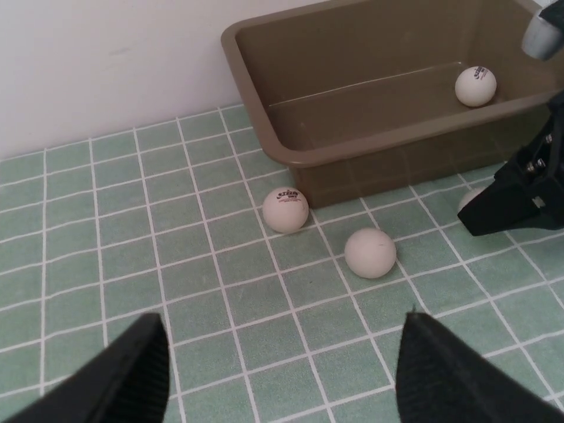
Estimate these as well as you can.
The distance from the camera to point (90, 272) is 0.450 m.
The estimated depth of point (452, 94) from the camera is 0.588 m.
The camera depth at point (7, 89) is 0.520 m.
Measured from the camera, point (305, 144) is 0.546 m away.
From the camera, point (163, 30) is more distant than point (524, 155) by 0.175 m.
The distance between the lens and point (103, 238) is 0.477 m.
The estimated distance from point (524, 155) to point (7, 89) is 0.467 m.
